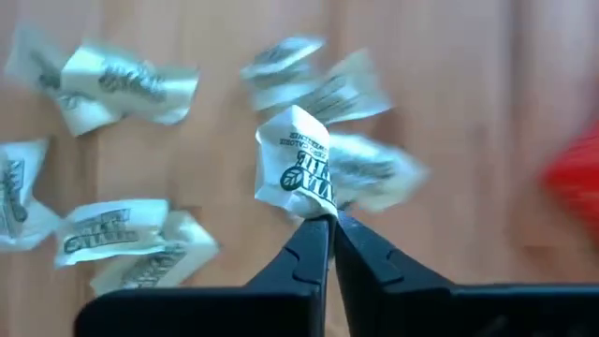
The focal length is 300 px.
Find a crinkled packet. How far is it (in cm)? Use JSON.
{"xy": [110, 228], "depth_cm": 14.1}
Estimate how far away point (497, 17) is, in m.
0.159
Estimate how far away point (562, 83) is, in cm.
15.9
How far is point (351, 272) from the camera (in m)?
0.078
